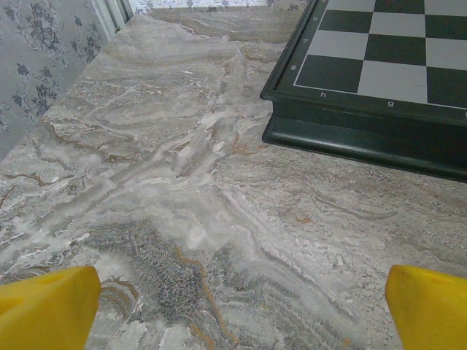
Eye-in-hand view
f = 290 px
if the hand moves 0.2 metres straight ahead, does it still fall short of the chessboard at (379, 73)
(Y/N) N
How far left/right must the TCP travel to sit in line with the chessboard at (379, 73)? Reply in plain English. My estimate is 0.093 metres right.
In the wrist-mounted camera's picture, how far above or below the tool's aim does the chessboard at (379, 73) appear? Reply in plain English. Target offset 0.051 metres up.
